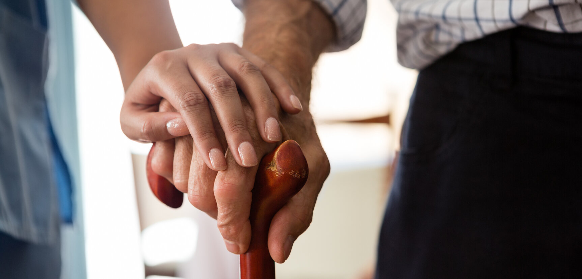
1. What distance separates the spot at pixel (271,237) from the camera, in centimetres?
25.1 centimetres
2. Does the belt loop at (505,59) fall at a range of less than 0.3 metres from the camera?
No
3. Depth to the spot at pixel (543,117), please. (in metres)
0.383 metres
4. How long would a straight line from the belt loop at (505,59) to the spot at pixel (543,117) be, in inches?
2.2 inches
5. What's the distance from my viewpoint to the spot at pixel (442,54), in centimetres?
42.5 centimetres
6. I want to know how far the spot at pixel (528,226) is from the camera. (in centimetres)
39.6 centimetres
